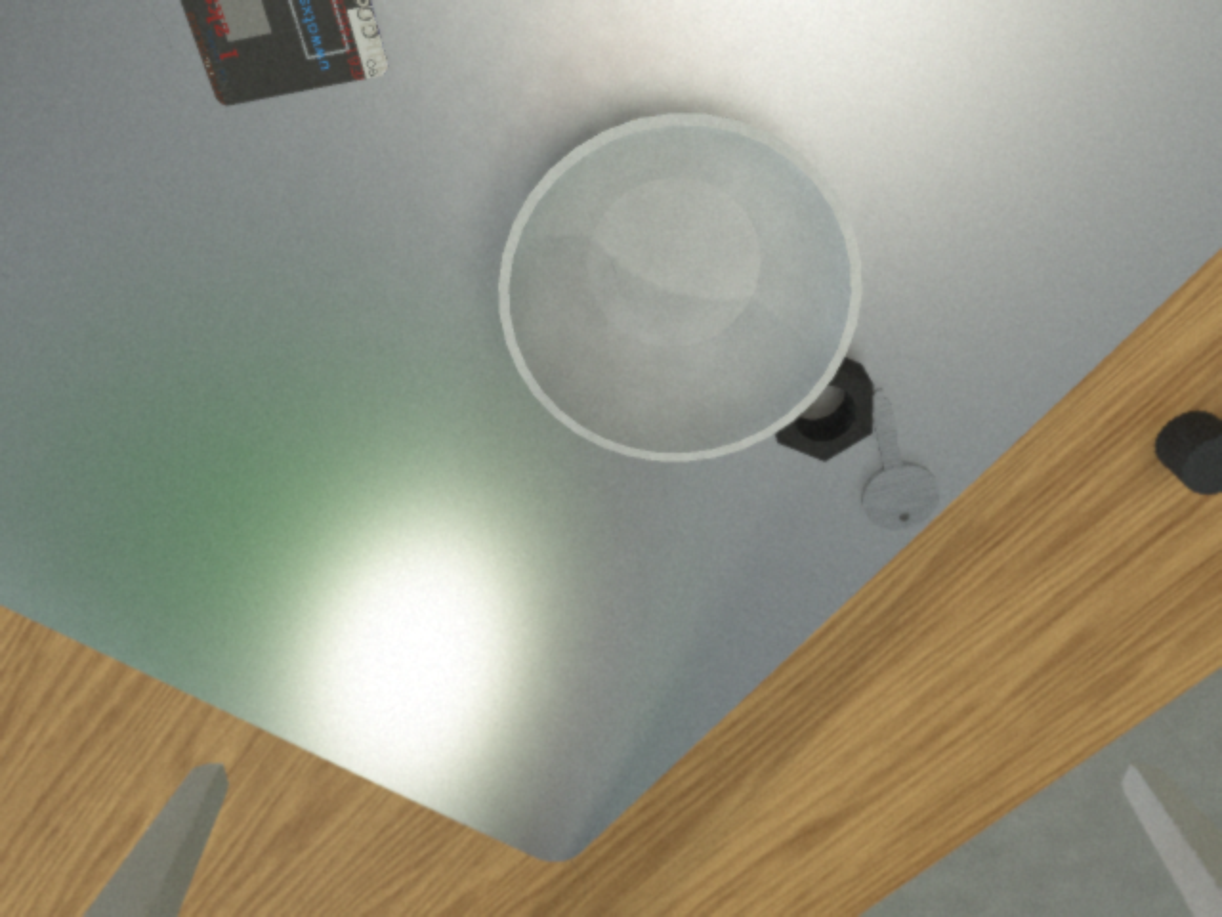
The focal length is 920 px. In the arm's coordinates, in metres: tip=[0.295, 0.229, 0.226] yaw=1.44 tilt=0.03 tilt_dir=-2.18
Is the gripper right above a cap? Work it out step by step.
Cap: at (1192, 449)
Going straight down, the gripper lands at: (645, 235)
Error right in the picture: about 0.188 m
Error up in the picture: about -0.065 m
Picture right, in the arm's axes = (cos(yaw), sin(yaw)) = (cos(1.44), sin(1.44)) = (0.130, 0.991)
Picture up, in the arm's axes = (-sin(yaw), cos(yaw)) = (-0.991, 0.130)
Move = error right * picture right + error up * picture up = 0.188 * (0.130, 0.991) + (-0.065) * (-0.991, 0.130) = (0.089, 0.178) m
Goal = tip + move = (0.295, 0.229) + (0.089, 0.178) = (0.384, 0.407) m
Length of the move = sqrt(0.089^2 + 0.178^2) = 0.199 m
Lined up (within 0.02 m)? 0.199 >= 0.02, so no
